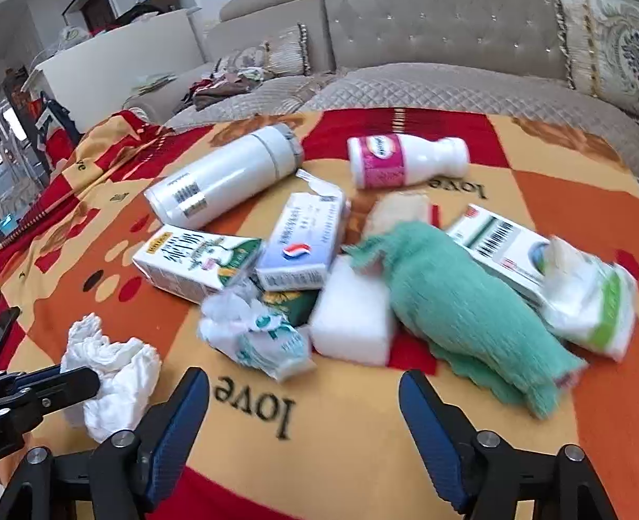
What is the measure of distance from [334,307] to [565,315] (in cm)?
12.0

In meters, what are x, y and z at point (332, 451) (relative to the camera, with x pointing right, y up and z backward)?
(0.008, -0.094, -0.140)

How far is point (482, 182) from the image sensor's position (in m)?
0.28

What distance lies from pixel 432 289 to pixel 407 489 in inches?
3.73

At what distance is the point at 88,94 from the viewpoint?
1200 mm

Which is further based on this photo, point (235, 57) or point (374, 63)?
point (235, 57)

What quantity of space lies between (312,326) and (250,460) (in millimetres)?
80

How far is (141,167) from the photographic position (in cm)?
55.8

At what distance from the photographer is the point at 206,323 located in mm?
155

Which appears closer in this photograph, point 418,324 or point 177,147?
point 418,324

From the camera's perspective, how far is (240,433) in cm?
15.5

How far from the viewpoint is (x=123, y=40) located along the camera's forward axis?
1.29m

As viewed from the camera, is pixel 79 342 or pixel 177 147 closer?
pixel 79 342

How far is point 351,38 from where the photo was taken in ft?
4.34

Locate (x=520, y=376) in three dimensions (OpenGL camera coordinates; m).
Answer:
(0.090, -0.049, -0.116)

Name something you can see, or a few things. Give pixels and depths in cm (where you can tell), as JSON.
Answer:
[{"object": "patterned blanket", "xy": [552, 446], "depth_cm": 11.0}, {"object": "white flask", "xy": [224, 182], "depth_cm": 29.7}, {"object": "green towel", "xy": [463, 306], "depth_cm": 13.2}, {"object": "green packet", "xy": [290, 304], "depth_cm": 20.0}, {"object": "cushion", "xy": [630, 50]}]

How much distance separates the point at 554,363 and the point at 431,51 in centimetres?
148.1

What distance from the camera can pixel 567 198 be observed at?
0.784ft
